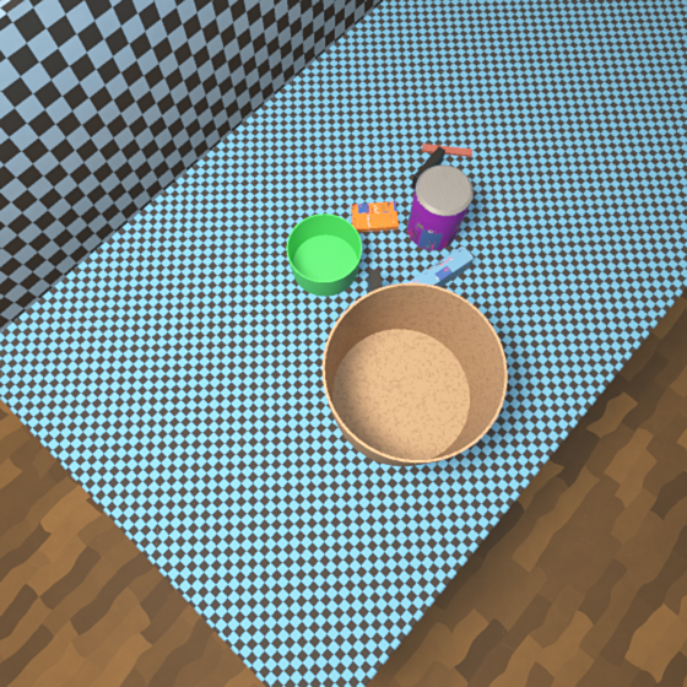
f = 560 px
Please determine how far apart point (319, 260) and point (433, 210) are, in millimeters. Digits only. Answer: 183
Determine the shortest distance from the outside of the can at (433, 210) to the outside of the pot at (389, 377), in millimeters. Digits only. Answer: 117
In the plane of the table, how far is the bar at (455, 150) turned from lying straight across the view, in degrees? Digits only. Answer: 7
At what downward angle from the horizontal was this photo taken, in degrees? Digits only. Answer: 74
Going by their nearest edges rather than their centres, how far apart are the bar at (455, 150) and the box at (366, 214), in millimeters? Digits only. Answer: 102
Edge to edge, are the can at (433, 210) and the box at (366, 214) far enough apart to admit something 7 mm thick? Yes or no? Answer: yes
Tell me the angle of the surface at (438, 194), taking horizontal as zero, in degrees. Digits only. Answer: 0
